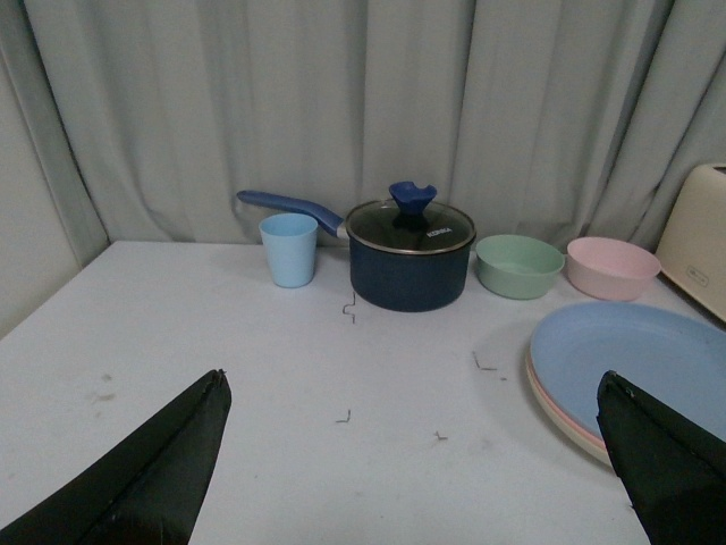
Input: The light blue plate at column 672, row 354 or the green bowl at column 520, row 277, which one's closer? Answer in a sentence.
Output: Depth-wise, of the green bowl at column 520, row 277 and the light blue plate at column 672, row 354, the nearer is the light blue plate.
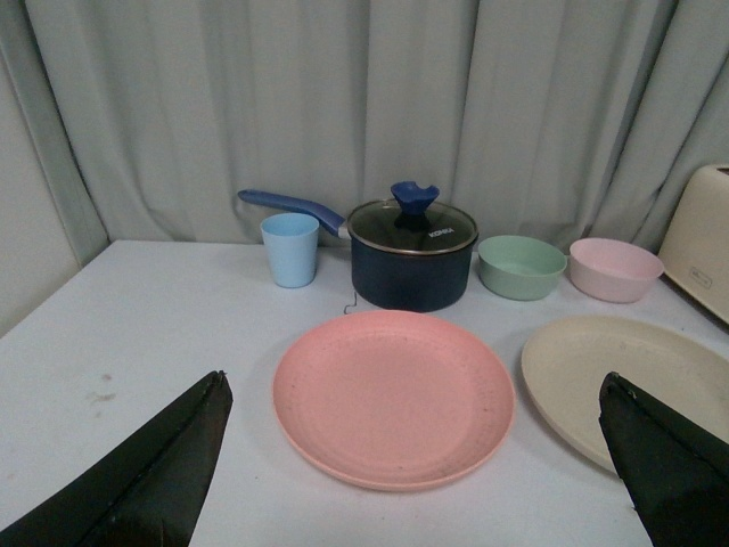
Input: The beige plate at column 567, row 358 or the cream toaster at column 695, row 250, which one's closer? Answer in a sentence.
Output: Depth-wise, of the cream toaster at column 695, row 250 and the beige plate at column 567, row 358, the nearer is the beige plate.
